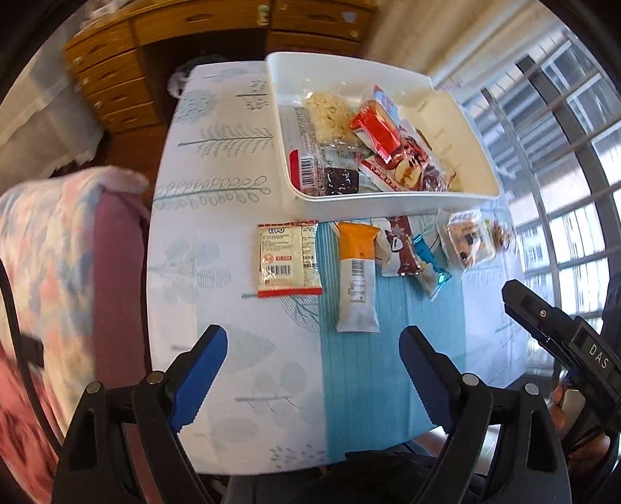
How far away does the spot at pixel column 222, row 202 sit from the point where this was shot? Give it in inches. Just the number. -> 10.9
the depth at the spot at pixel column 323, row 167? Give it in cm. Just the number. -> 27.3
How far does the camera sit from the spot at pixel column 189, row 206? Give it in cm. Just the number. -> 26.7
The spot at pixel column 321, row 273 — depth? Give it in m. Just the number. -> 0.280
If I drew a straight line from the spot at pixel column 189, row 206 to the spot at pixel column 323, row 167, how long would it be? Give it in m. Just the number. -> 0.167
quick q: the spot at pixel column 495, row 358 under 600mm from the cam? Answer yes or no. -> yes
